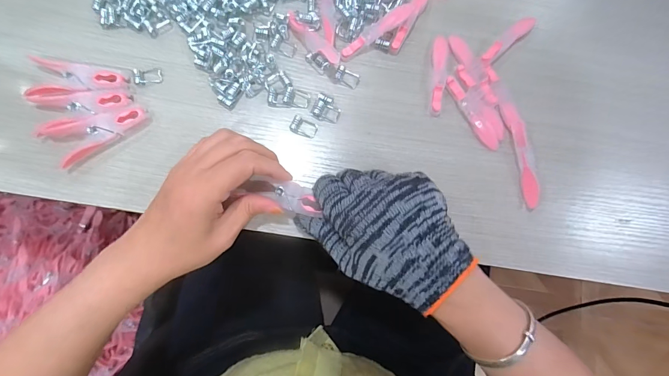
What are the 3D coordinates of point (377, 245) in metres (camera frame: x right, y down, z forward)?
(0.029, 0.039, 0.234)

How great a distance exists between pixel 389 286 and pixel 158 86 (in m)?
0.26

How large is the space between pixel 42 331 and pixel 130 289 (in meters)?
0.07

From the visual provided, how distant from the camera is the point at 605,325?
102.9cm

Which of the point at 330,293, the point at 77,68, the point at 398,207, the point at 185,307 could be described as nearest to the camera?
the point at 398,207

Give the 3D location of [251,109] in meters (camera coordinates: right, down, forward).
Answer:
(-0.075, -0.072, 0.310)

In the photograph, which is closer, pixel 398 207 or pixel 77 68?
pixel 398 207

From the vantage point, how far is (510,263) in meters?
0.29

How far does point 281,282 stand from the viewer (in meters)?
0.50

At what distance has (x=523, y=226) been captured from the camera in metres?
0.30

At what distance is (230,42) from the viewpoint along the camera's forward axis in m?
0.31

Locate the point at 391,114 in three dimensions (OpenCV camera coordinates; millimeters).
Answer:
(53, -68, 318)

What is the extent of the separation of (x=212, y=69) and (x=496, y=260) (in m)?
0.30

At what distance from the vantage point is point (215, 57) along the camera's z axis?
307 mm

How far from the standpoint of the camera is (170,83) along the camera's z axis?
0.31 m

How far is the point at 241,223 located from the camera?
0.26 m

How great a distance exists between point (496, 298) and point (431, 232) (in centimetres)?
7.0

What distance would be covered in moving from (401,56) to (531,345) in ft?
0.86

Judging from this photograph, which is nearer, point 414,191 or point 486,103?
point 414,191

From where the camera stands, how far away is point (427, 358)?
0.46m

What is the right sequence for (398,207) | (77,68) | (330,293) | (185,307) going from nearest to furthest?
(398,207), (77,68), (185,307), (330,293)

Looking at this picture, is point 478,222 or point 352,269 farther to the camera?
point 478,222
